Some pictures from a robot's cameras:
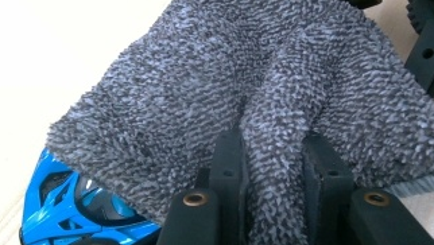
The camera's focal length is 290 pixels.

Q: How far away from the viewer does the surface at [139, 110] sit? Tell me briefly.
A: It's roughly 9.2 cm from the lens.
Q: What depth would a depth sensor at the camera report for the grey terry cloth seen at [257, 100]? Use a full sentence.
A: The camera is 9.1 cm from the grey terry cloth seen at [257, 100].
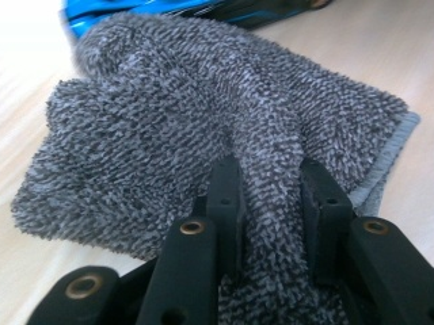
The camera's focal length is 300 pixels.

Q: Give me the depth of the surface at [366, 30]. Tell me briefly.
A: That's 14.4 cm.
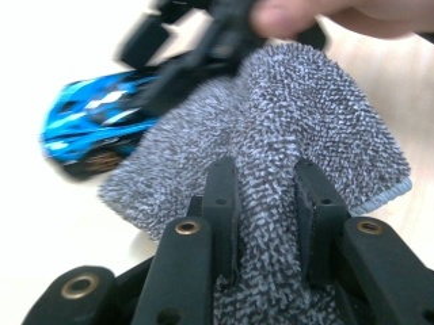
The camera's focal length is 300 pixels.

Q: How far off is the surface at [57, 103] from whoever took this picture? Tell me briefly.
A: It's 20.5 cm away.
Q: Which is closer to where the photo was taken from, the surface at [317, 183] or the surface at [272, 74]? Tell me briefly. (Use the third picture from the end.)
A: The surface at [317, 183], by the look of it.
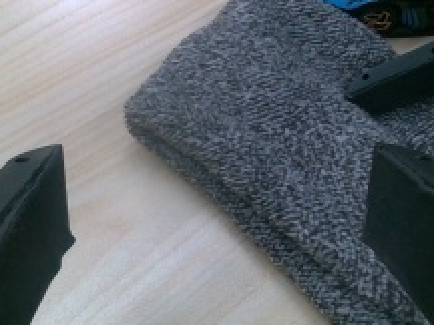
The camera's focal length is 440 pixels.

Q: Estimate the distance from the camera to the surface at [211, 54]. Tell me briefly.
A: Its depth is about 18.2 cm.
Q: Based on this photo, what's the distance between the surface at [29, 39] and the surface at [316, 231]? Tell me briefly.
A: My estimate is 17.0 cm.
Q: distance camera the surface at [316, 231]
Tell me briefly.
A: It's roughly 16.0 cm from the lens.
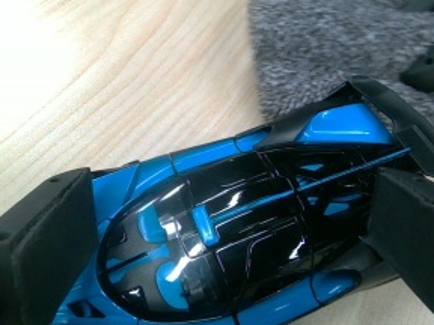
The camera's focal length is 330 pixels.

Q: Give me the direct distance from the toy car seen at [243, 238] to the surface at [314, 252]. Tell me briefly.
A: roughly 2.1 cm
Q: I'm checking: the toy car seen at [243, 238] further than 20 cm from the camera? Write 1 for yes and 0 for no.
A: 0
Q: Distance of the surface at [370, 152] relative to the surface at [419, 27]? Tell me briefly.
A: Roughly 6.4 cm.
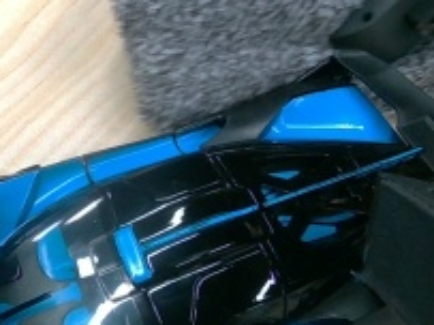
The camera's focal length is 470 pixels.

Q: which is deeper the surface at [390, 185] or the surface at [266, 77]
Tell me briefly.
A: Looks like the surface at [266, 77].
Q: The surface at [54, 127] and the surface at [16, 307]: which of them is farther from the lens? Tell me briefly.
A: Probably the surface at [54, 127].
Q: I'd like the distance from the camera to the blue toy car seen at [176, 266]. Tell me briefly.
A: Approximately 8.9 cm.
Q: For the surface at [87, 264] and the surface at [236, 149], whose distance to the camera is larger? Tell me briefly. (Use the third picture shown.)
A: The surface at [87, 264] is the more distant one.
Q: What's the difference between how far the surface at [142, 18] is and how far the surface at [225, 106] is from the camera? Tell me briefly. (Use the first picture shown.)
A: I'd say 11.0 cm.
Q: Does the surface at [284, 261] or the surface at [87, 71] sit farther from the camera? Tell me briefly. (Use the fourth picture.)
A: Looks like the surface at [87, 71].
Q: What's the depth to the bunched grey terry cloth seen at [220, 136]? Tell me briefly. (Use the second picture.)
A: I'd estimate 8.9 cm.
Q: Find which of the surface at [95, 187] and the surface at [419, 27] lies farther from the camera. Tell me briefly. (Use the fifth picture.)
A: The farther one is the surface at [419, 27].
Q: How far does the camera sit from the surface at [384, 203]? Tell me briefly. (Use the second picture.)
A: 11.6 cm or so.
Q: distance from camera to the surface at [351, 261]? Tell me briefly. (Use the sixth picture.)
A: 10.4 cm, roughly.
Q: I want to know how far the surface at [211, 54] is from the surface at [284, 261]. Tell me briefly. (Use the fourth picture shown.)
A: I'd say 8.8 cm.
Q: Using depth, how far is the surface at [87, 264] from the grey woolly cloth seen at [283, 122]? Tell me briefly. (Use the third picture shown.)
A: It comes to 13.8 cm.
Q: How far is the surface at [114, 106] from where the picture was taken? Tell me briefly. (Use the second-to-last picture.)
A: Its depth is about 15.0 cm.
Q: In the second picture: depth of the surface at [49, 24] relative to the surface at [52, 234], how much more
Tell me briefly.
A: That's about 7.9 cm.
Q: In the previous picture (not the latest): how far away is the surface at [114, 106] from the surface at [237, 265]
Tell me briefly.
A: They're about 9.8 cm apart.
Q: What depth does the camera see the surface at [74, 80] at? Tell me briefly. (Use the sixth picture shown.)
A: I'd say 15.2 cm.
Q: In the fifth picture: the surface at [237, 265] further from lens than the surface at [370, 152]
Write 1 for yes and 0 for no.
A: 0
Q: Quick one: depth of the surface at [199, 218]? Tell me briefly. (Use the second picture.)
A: Around 6.8 cm.
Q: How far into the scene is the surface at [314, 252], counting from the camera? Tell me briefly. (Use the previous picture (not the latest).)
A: It's about 9.3 cm away.
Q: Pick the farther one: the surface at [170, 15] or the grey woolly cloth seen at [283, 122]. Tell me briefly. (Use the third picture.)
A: That would be the surface at [170, 15].
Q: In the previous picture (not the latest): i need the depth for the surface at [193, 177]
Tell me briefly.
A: 10.4 cm, roughly.
